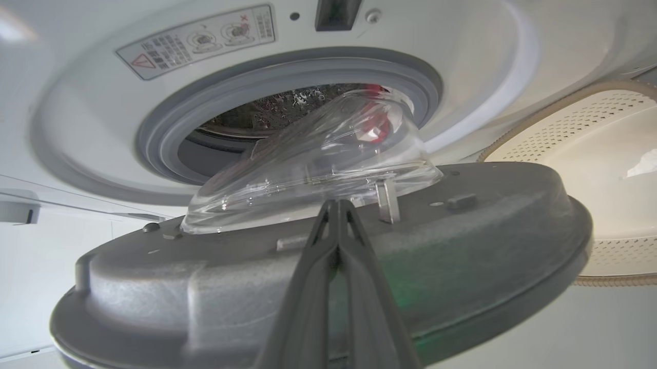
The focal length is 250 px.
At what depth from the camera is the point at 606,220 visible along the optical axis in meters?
0.336
